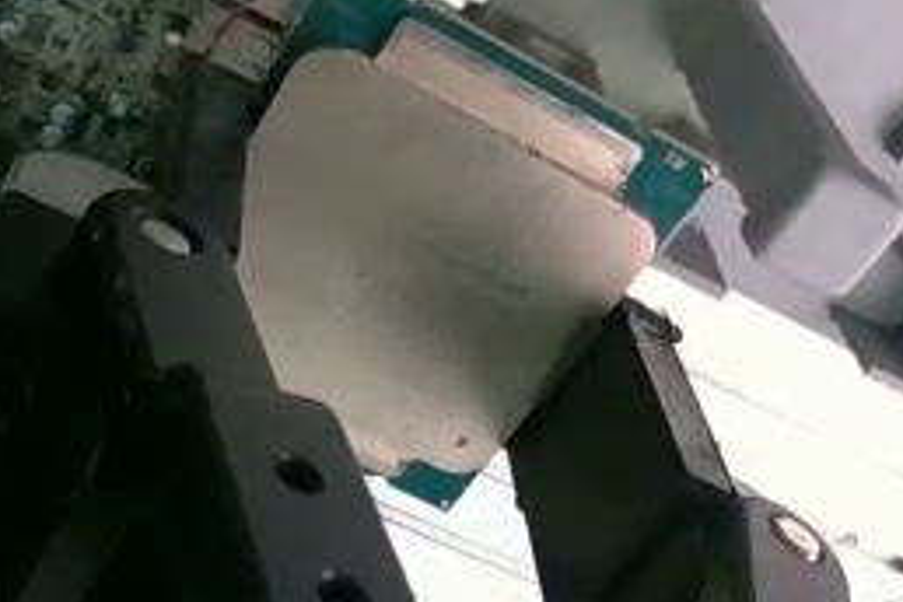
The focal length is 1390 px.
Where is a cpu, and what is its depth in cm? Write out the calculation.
Position in the image: (432, 267)
Endpoints: (250, 149), (582, 339)
Span in pixels = √((582 − 250)² + (339 − 149)²) = 383 px
True span ≈ 4.1 cm
Depth = focal length × true span / span in pixels = 1390 × 4.1 / 383 = 14.9 cm
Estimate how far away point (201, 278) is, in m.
0.11
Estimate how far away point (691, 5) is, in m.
0.45
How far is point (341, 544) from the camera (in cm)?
8.2
